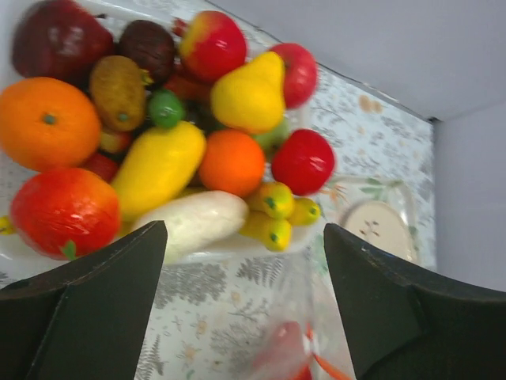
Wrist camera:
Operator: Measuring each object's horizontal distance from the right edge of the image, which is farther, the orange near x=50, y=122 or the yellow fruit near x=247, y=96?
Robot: the orange
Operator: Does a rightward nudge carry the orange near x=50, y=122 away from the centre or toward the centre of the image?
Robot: toward the centre
